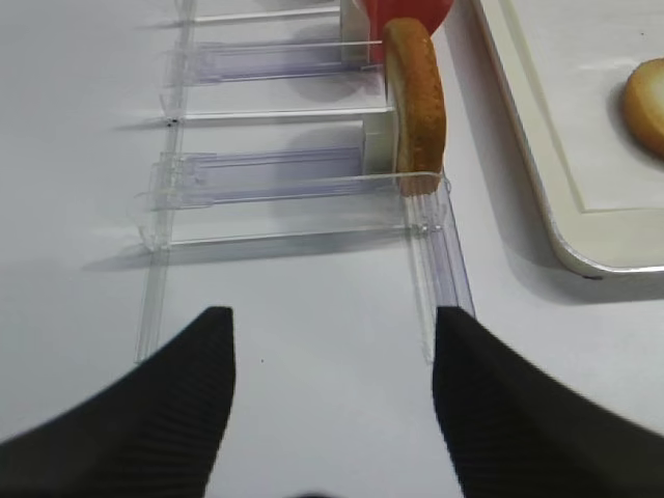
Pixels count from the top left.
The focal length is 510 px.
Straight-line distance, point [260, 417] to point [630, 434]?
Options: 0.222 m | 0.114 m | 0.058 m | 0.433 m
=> 0.222 m
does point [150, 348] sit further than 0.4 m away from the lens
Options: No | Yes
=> No
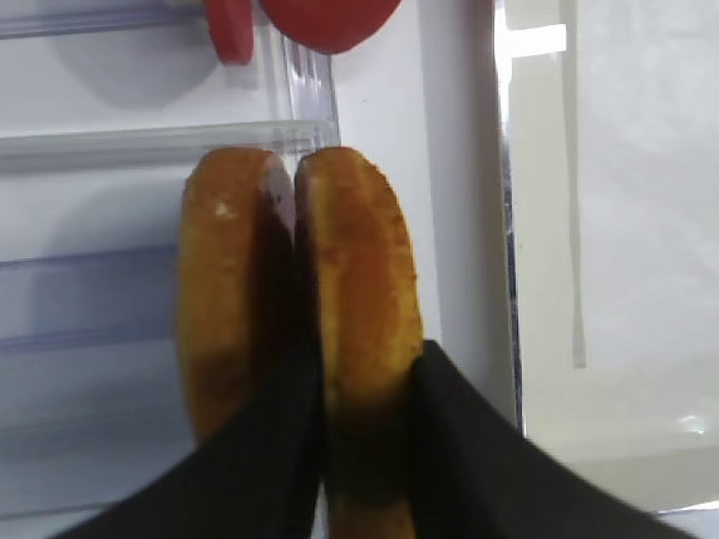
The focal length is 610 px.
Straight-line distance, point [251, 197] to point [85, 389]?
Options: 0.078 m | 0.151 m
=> 0.151 m
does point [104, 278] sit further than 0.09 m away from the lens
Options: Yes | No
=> Yes
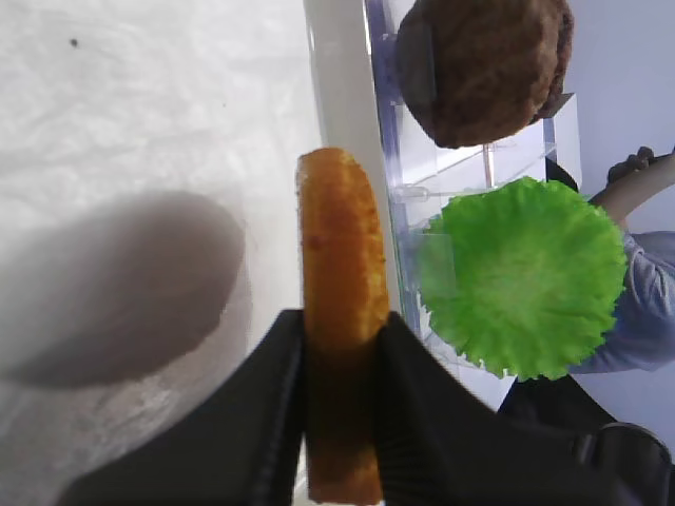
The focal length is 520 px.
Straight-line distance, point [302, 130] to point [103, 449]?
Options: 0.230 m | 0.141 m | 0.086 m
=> 0.141 m
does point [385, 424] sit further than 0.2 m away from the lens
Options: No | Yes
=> No
